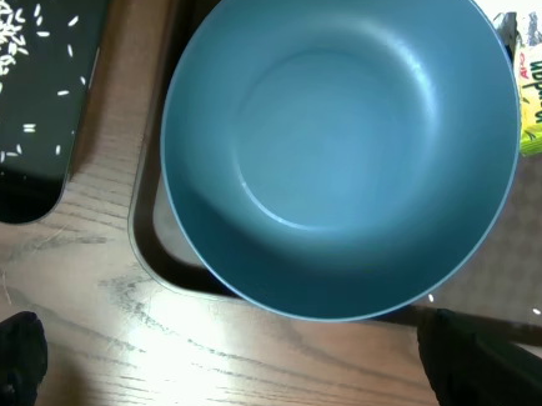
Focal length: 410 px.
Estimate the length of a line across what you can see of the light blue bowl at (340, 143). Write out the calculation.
True size ≈ 20.0 cm
Edges: (162, 142), (517, 142)
Size in the image = 517 - 162 = 355 px
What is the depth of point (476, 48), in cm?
23.0
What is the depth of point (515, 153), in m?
0.227
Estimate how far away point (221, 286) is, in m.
0.279
